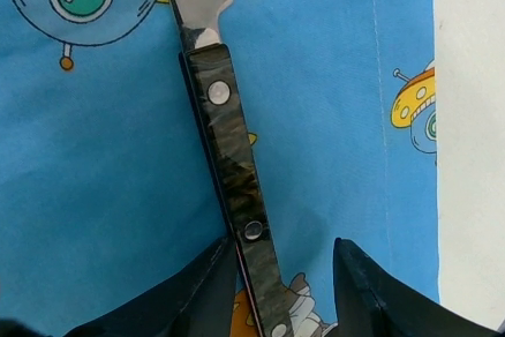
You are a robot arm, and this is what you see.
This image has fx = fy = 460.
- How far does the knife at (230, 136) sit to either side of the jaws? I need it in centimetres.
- 1.5 centimetres to the left.
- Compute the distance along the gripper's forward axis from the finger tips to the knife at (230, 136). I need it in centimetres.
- 1.2 centimetres.
